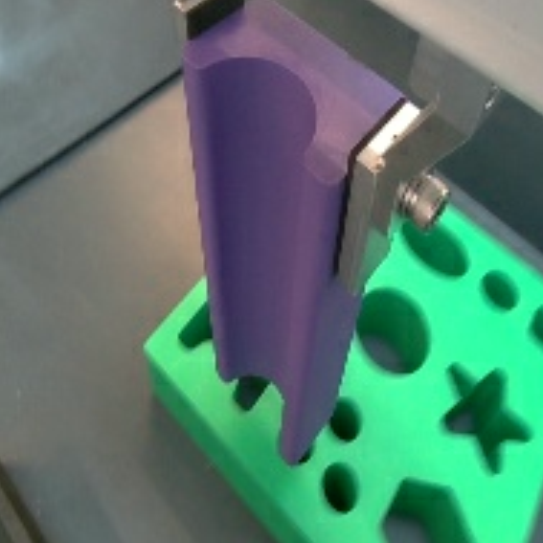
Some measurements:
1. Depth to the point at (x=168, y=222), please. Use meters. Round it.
Approx. 0.40 meters.
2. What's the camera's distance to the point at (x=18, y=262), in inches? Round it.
Approx. 14 inches.
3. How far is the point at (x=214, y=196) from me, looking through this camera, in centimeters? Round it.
Approx. 16 centimeters.
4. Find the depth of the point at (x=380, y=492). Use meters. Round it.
Approx. 0.26 meters.
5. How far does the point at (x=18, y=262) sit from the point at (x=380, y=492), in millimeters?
Approx. 312 millimeters.
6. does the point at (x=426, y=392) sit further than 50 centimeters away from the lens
Nope.
